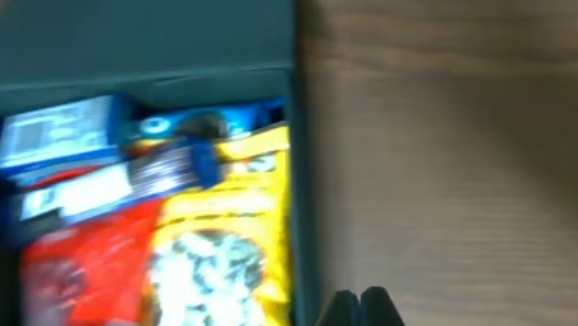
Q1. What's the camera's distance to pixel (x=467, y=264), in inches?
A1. around 12.8 in

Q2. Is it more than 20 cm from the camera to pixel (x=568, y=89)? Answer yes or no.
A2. yes

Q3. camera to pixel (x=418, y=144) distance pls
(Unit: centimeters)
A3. around 34.5 cm

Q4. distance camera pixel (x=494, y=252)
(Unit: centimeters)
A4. around 32.4 cm

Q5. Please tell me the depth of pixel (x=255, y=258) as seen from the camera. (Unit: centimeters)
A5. around 28.9 cm

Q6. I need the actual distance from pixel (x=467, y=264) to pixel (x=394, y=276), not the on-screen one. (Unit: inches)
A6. around 2.0 in

